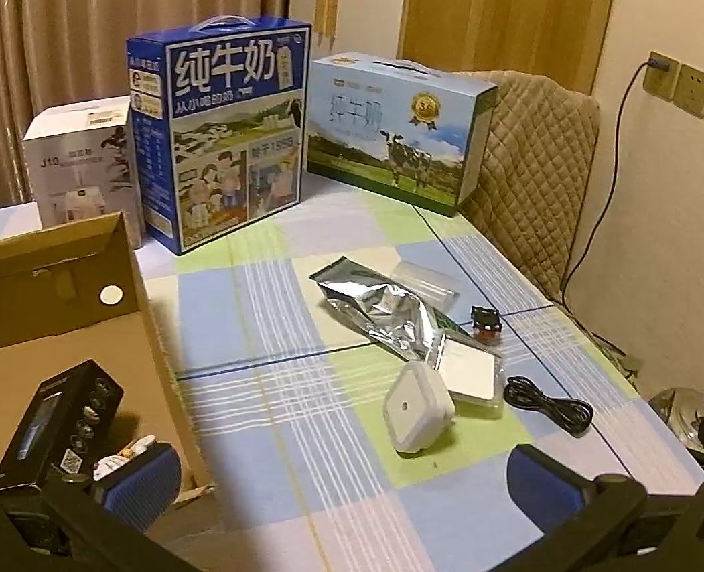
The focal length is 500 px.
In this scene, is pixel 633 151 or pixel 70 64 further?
pixel 70 64

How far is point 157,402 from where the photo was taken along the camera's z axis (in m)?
0.433

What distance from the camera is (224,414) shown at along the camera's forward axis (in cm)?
43.6

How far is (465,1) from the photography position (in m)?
0.797

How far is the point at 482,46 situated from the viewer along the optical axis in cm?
86.4

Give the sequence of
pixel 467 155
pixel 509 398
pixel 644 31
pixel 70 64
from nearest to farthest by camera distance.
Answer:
pixel 509 398, pixel 467 155, pixel 644 31, pixel 70 64

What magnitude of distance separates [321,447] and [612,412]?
31.0 cm

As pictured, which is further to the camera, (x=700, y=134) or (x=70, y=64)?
(x=70, y=64)

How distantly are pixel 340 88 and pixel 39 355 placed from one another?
1.904 feet

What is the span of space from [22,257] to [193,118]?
25.0 cm

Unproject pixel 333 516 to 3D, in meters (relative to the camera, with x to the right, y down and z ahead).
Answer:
(-0.015, 0.179, 0.362)

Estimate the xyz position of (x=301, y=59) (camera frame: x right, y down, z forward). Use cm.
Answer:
(-6.6, -30.7, 62.6)

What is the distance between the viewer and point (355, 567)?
32.5cm

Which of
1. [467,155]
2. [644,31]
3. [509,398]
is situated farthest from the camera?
[644,31]

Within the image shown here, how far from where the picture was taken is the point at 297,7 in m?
1.304

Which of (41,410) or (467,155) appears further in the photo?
(467,155)

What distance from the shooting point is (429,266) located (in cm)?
66.8

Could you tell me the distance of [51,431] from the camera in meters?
0.307

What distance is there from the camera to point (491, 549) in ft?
1.123

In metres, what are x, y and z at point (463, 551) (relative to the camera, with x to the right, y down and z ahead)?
(0.087, 0.203, 0.340)

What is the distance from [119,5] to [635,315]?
166.8 centimetres

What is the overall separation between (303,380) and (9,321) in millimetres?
329

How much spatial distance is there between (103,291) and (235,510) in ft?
0.936
